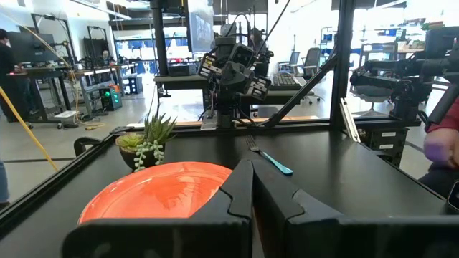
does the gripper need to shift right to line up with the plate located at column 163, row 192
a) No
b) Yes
a)
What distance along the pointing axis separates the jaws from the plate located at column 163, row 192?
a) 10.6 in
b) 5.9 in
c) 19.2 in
a)
